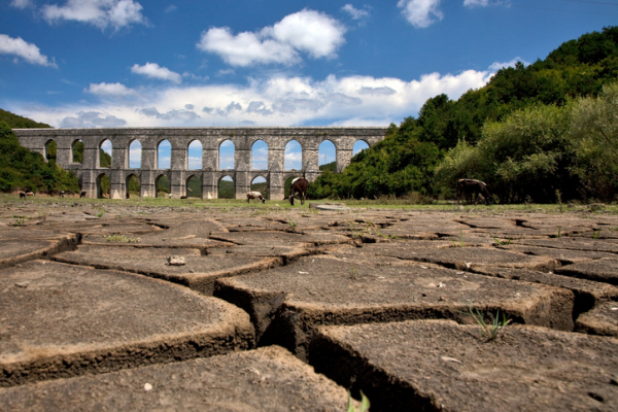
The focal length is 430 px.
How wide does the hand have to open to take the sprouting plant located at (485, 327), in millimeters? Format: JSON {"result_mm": 56}
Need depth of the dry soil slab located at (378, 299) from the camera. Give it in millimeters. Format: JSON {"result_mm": 717}
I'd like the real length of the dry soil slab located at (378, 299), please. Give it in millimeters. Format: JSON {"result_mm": 593}
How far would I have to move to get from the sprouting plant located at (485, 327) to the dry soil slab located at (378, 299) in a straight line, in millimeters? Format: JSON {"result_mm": 167}
